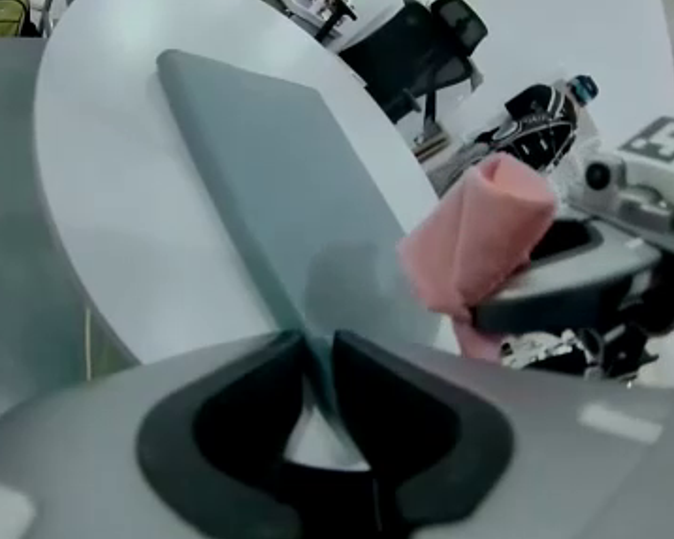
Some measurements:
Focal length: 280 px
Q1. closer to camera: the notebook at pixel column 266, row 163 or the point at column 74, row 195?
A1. point at column 74, row 195

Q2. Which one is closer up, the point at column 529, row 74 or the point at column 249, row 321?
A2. point at column 249, row 321

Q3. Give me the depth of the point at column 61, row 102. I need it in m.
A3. 0.066

